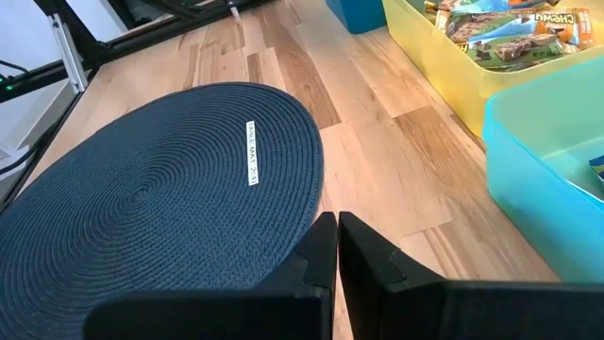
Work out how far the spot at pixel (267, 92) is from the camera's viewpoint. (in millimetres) 382 millimetres
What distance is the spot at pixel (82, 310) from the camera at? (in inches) 9.5 inches
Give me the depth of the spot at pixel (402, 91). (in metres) 0.317 metres
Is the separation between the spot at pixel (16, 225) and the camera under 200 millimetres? no
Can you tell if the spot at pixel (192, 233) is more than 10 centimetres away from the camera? yes
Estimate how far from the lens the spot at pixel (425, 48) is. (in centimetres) 29.2 centimetres
